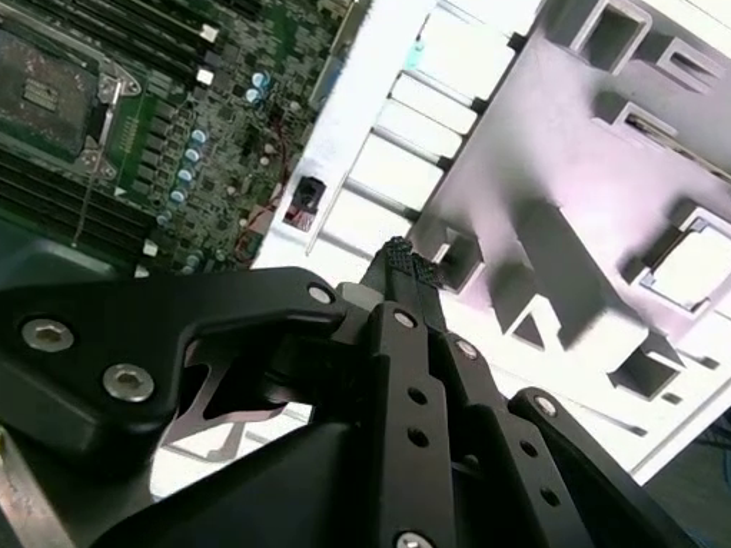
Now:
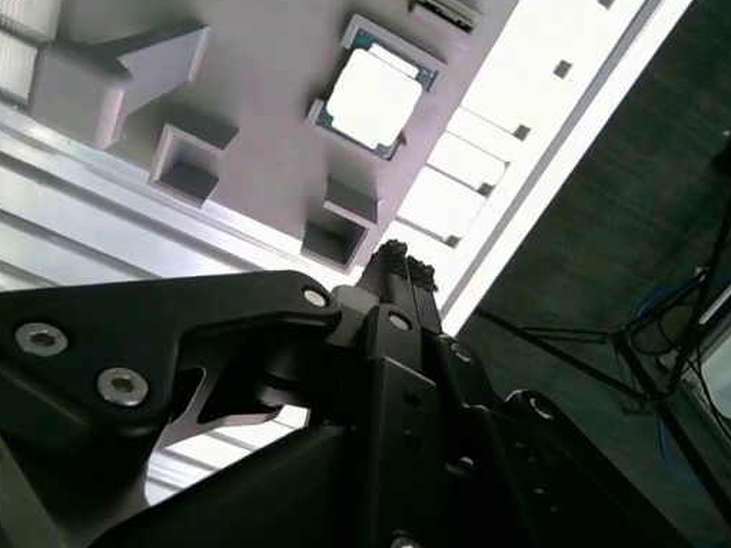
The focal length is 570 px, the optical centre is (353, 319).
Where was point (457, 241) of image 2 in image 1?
[715, 364]
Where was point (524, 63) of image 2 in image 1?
out of view
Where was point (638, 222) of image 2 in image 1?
hidden
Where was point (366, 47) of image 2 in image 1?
[700, 231]
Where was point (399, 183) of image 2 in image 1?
[686, 324]
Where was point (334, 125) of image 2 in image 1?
[653, 286]
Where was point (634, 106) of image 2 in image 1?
hidden
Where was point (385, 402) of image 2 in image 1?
on the gripper
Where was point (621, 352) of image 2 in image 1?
hidden
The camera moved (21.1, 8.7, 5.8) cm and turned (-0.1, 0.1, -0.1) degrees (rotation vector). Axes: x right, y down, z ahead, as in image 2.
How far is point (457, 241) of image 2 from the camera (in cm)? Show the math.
In image 1: (715, 364)
Lens distortion: small
Without the rotation = (715, 364) rotated by (0.1, -0.1, 0.1) degrees = (713, 364)
Parallax in x = 713 - 457 = 256 px
Pixels from centre = 713 - 353 = 360 px
Depth = (focal length * move right - pixels from centre * move ahead) / parallax = (570 * 21.1 - 360 * 5.8) / 256 = (12027 - 2088) / 256 = 9939 / 256 = 38.8 cm
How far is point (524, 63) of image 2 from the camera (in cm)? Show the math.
In image 1: out of view, so can't triangulate
Depth by eye ~ 31.6 cm
